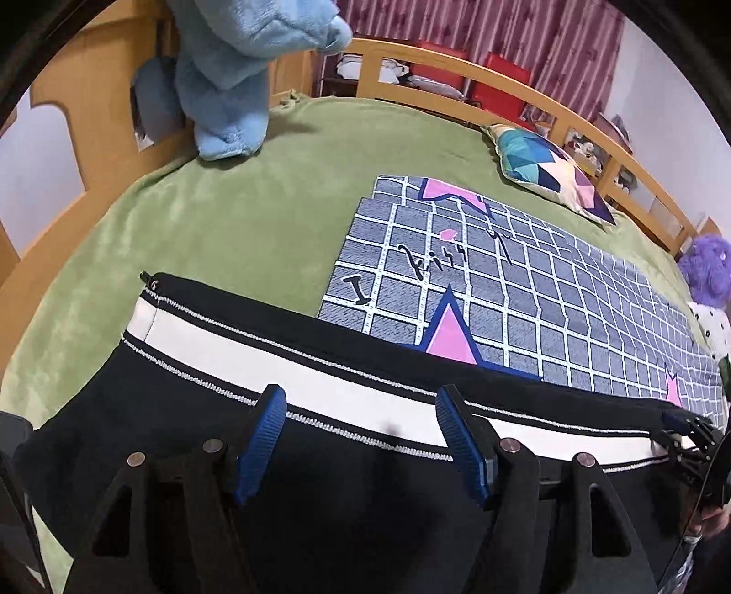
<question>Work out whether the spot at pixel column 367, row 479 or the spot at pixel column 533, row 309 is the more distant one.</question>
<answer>The spot at pixel column 533, row 309</answer>
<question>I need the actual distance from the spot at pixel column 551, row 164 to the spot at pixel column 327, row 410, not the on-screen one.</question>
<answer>Approximately 70.6 centimetres</answer>
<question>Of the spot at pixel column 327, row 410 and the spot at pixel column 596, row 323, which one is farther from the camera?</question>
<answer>The spot at pixel column 596, row 323</answer>
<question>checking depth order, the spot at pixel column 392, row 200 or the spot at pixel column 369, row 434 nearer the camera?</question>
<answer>The spot at pixel column 369, row 434</answer>
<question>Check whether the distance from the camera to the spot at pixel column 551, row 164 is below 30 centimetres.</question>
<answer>No</answer>
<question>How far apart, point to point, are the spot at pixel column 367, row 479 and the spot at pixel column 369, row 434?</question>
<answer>Approximately 2.7 centimetres</answer>
